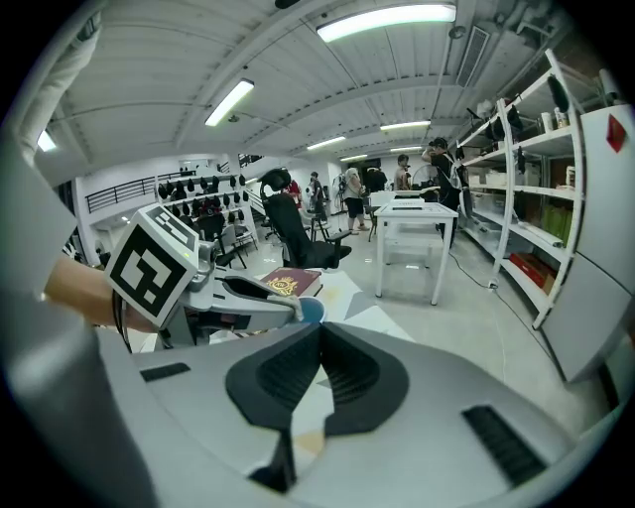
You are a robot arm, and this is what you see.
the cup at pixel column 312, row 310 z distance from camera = 0.7ft.
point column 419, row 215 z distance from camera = 3.1ft.
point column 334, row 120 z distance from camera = 10.2ft.
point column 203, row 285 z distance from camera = 0.4ft.
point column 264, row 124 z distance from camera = 9.1ft.
